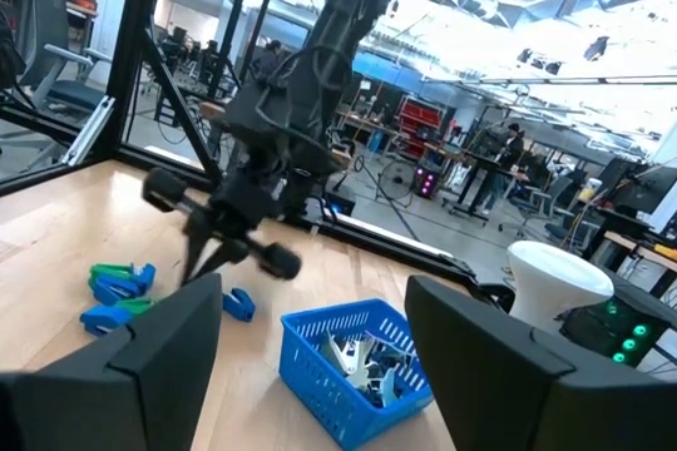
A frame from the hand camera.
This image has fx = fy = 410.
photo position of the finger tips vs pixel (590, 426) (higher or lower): higher
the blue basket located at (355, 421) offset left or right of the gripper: right by 4.3 cm
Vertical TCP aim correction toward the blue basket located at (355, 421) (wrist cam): down
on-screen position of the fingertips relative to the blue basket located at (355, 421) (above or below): above
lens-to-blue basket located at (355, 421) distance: 29.6 cm
